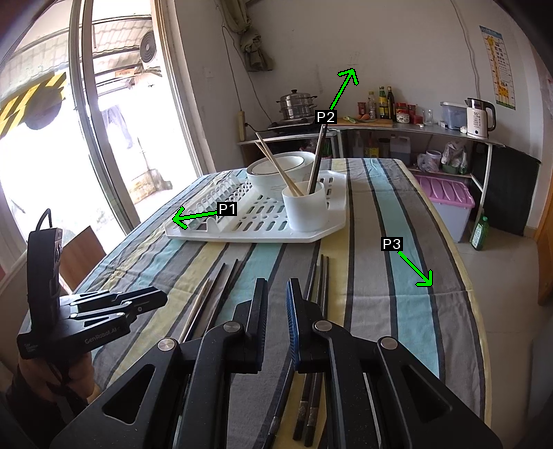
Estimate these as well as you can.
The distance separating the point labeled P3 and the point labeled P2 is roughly 164 centimetres.
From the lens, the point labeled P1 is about 47 centimetres away.
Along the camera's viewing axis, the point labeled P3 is 20 centimetres out.
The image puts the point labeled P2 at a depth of 117 centimetres.
